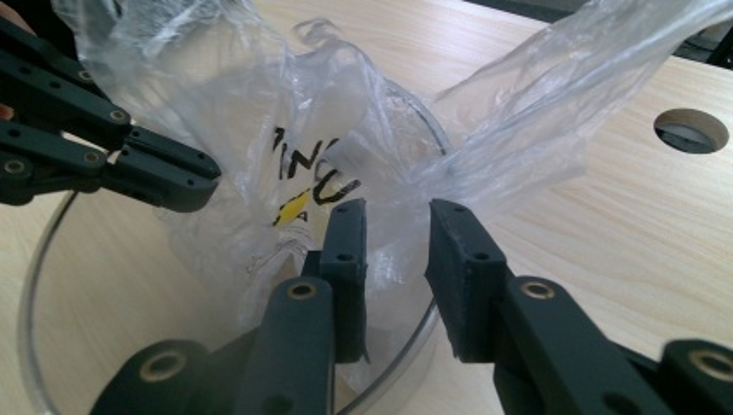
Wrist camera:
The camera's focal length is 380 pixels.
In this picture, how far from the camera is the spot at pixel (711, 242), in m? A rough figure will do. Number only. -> 0.26
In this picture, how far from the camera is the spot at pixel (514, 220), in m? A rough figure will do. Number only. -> 0.29
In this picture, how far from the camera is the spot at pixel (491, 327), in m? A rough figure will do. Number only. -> 0.08
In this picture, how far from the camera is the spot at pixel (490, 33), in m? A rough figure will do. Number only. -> 0.41
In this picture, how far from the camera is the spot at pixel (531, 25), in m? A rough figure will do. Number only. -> 0.40
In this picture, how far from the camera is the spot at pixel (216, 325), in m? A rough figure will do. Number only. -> 0.29
